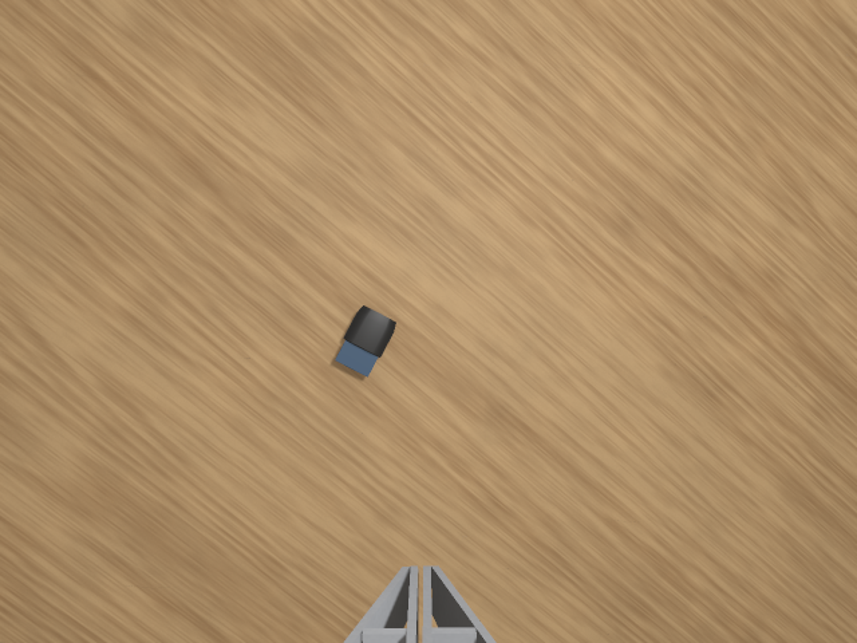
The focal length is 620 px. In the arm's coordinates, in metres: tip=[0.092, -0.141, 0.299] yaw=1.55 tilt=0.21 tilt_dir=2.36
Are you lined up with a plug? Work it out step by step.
Plug: at (366, 340)
Spot straight below the gripper: (364, 409)
Offset right in the image ≈ 0.000 m
Offset up in the image ≈ 0.044 m
Image right, in the arm's axes = (cos(yaw), sin(yaw)) = (cos(1.55), sin(1.55)) = (0.021, 1.000)
Image up, in the arm's axes = (-sin(yaw), cos(yaw)) = (-1.000, 0.021)
Move = offset right · image right + offset up · image up = 0.000 · (0.021, 1.000) + 0.044 · (-1.000, 0.021) = (-0.044, 0.001) m
Target = tip + move = (0.092, -0.141) + (-0.044, 0.001) = (0.048, -0.140) m
Distance to move = √((-0.044)² + 0.001²) = 0.044 m
Lined up (within 0.02 m)? 0.044 ≥ 0.02, so no
